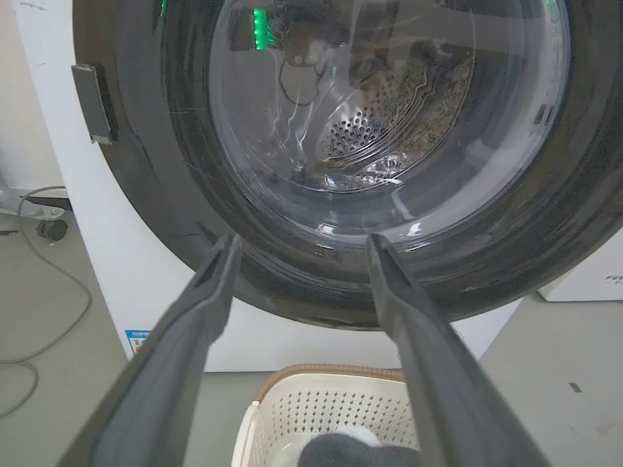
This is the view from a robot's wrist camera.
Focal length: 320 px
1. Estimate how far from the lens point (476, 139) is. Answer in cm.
35.9 centimetres.
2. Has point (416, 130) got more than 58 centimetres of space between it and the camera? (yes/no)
No.
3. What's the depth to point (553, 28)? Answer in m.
0.279 metres.
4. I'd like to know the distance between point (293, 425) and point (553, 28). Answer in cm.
57.0 centimetres.
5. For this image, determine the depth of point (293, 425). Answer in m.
0.469 metres.
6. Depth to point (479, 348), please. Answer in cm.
55.7 centimetres.
